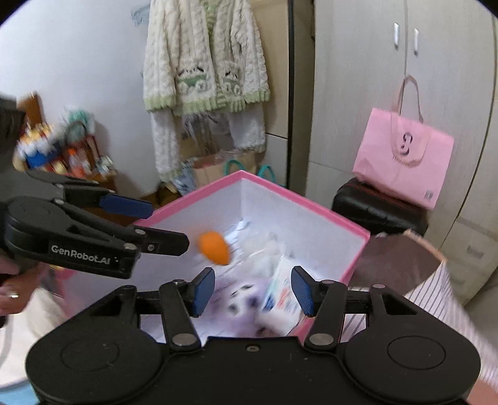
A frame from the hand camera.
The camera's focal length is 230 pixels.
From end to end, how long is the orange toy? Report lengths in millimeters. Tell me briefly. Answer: Best guess, 58 millimeters.
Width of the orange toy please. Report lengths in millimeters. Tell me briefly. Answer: I'd put it at 39 millimeters.
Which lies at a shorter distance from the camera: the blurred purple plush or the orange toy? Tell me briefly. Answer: The blurred purple plush, by the look of it.
